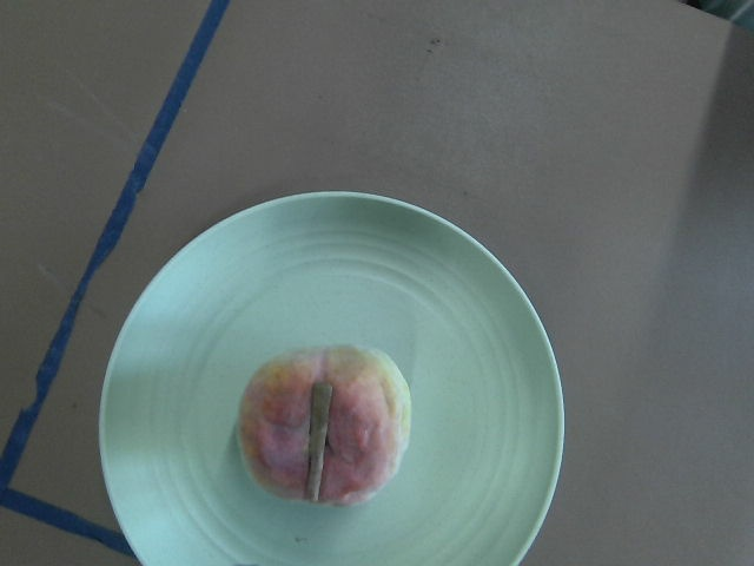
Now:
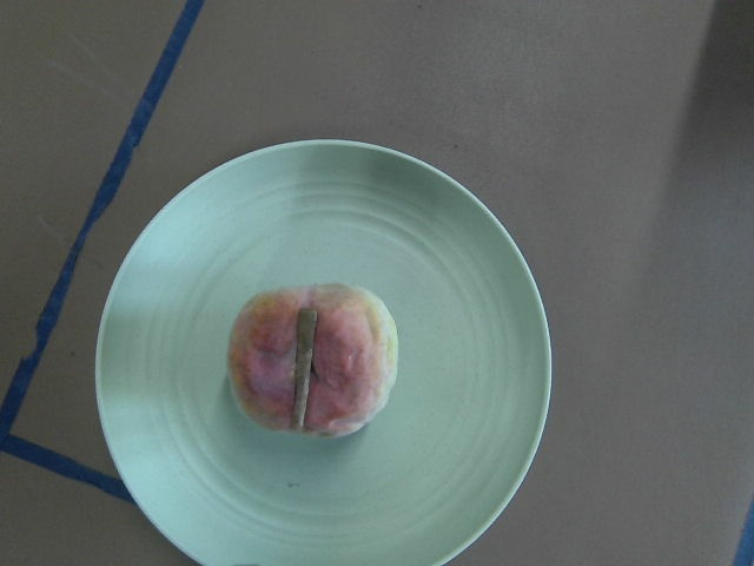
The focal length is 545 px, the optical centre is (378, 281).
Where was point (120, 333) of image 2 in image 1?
[124, 388]
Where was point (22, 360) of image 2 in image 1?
[22, 411]
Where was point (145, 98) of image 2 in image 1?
[149, 142]
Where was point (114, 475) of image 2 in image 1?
[116, 530]
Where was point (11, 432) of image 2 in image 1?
[10, 485]
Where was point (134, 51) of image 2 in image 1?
[138, 93]
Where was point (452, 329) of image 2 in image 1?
[462, 381]
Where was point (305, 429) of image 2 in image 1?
[319, 501]
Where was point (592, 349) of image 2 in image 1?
[601, 400]
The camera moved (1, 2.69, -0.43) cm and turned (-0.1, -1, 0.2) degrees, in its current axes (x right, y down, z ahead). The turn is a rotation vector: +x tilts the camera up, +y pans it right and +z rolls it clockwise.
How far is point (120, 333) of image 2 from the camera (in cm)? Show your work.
In image 1: (124, 388)
Lens distortion: small
With the camera's turn undone = (124, 388) rotated by (0.1, 1, -0.2) degrees = (136, 387)
Parallax in y = 387 - 333 = 54 px
Pixels from centre = 387 - 281 = 106 px
Depth = (focal length * move down - pixels from centre * move ahead) / parallax = (545 * 2.69 - 106 * (-0.43)) / 54 = (1466.05 - (-45.58)) / 54 = 1511.63 / 54 = 28.0 cm
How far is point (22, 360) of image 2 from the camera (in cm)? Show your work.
In image 1: (22, 411)
Lens distortion: small
With the camera's turn undone = (22, 411) rotated by (0.1, 1, -0.2) degrees = (36, 410)
Parallax in y = 410 - 360 = 50 px
Pixels from centre = 410 - 281 = 129 px
Depth = (focal length * move down - pixels from centre * move ahead) / parallax = (545 * 2.69 - 129 * (-0.43)) / 50 = (1466.05 - (-55.47)) / 50 = 1521.52 / 50 = 30.4 cm
